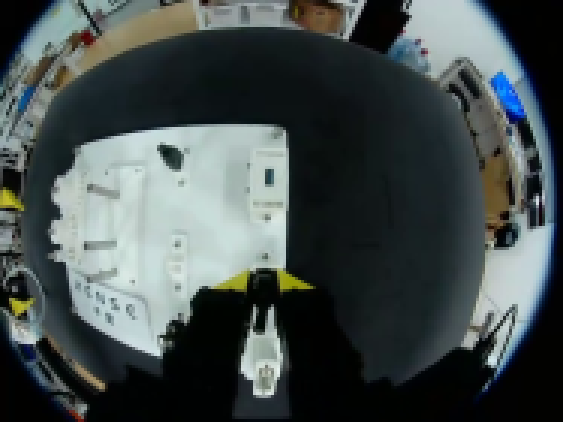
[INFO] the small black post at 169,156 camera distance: 12.0 cm
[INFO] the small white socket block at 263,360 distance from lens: 8.8 cm
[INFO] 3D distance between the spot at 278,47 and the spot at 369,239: 27.0 cm
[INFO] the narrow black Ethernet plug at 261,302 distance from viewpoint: 9.1 cm
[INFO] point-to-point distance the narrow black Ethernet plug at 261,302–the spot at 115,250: 15.8 cm
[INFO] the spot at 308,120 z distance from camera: 17.5 cm
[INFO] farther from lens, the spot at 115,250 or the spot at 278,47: the spot at 278,47
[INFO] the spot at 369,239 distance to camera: 16.6 cm
